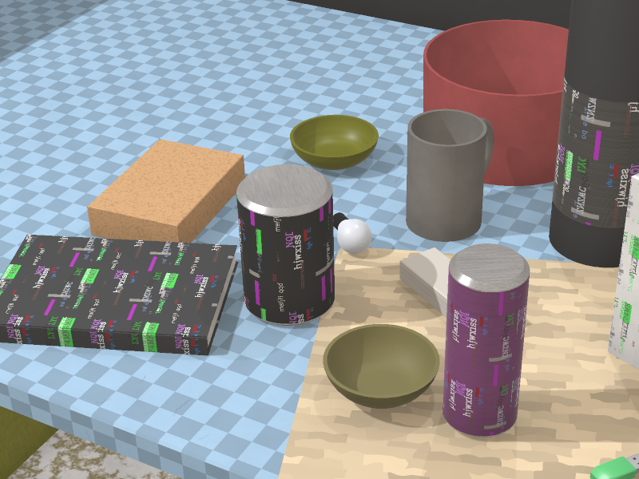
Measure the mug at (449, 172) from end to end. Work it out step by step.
True size ≈ 11.5 cm
Endpoints: (448, 241), (451, 109)
Size in the image = √((451 - 448)² + (241 - 109)²) = 132 px
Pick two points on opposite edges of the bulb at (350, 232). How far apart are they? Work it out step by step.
True size ≈ 2.9 cm
Endpoints: (344, 250), (356, 218)
Size in the image = √((356 - 344)² + (250 - 218)²) = 34 px
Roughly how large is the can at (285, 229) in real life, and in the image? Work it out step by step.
True size ≈ 12.6 cm
Endpoints: (284, 164), (287, 325)
Size in the image = √((287 - 284)² + (325 - 164)²) = 161 px
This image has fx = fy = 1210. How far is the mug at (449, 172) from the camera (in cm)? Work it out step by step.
Depth = focal length × true size / size in the image = 1210 × 11.5 / 132 = 105.4 cm
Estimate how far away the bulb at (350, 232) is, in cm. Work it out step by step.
Depth = focal length × true size / size in the image = 1210 × 2.9 / 34 = 103.2 cm
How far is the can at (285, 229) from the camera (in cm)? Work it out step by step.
Depth = focal length × true size / size in the image = 1210 × 12.6 / 161 = 94.7 cm
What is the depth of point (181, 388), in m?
0.91
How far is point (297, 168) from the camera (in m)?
0.95
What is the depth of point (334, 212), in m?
1.10
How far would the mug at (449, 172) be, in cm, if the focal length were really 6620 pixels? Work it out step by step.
Depth = focal length × true size / size in the image = 6620 × 11.5 / 132 = 576.7 cm
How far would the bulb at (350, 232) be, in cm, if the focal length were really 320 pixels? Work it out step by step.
Depth = focal length × true size / size in the image = 320 × 2.9 / 34 = 27.3 cm
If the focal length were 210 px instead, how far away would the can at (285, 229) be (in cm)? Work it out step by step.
Depth = focal length × true size / size in the image = 210 × 12.6 / 161 = 16.4 cm
